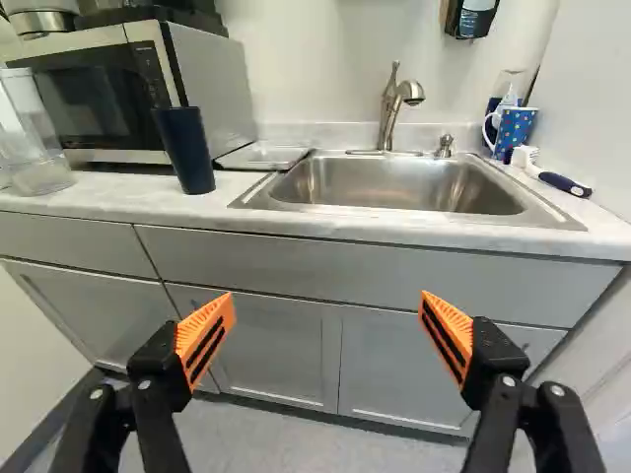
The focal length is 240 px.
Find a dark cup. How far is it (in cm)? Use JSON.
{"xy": [185, 150], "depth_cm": 46.5}
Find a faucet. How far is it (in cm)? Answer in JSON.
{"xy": [391, 109], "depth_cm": 69.1}
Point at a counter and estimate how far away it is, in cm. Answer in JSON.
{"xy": [109, 200], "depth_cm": 49.9}
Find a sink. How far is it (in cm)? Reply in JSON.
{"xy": [394, 188], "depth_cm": 81.2}
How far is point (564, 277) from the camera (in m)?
0.39
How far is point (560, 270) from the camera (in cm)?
38.3
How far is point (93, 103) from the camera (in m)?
0.56
